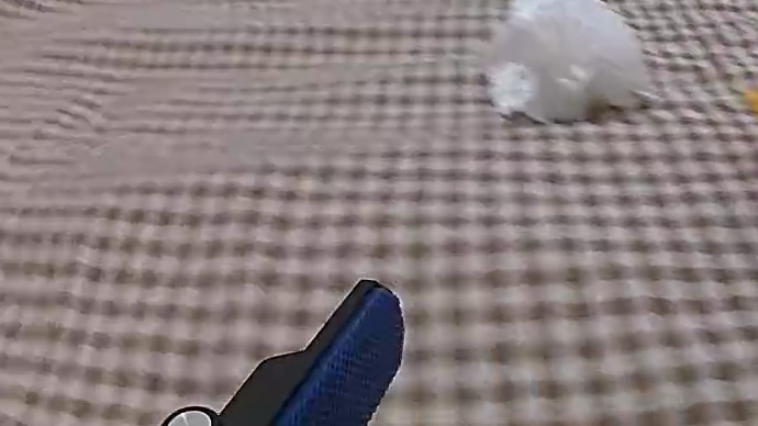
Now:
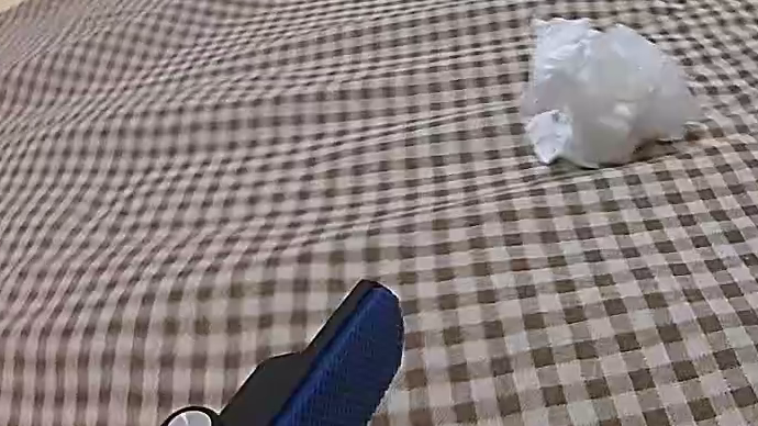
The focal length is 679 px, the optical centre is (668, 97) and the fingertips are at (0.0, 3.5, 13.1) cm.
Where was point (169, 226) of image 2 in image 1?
[153, 132]
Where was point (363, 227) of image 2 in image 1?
[325, 150]
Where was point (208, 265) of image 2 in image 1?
[185, 169]
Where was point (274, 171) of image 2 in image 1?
[256, 93]
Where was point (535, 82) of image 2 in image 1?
[503, 37]
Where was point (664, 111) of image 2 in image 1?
[616, 78]
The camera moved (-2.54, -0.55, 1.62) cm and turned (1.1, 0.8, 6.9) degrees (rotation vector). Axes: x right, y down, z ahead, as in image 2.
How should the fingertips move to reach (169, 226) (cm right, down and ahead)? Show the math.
Same point in image 1: (153, 132)
Lens distortion: too large to triangulate
Depth by eye ≈ 23.7 cm
Right of the camera ≈ -22.1 cm
Down from the camera ≈ 5.8 cm
From the fingertips = (right, down, depth) − fingertips = (-22.1, 5.8, 23.7) − (0.0, 3.5, 13.1) = (-22.1, 2.3, 10.6) cm
Between the fingers? no
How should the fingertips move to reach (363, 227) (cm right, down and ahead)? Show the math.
Same point in image 1: (325, 150)
Lens distortion: too large to triangulate
Depth by eye ≈ 23.5 cm
Right of the camera ≈ -11.6 cm
Down from the camera ≈ 4.9 cm
From the fingertips = (right, down, depth) − fingertips = (-11.6, 4.9, 23.5) − (0.0, 3.5, 13.1) = (-11.6, 1.4, 10.4) cm
Between the fingers? no
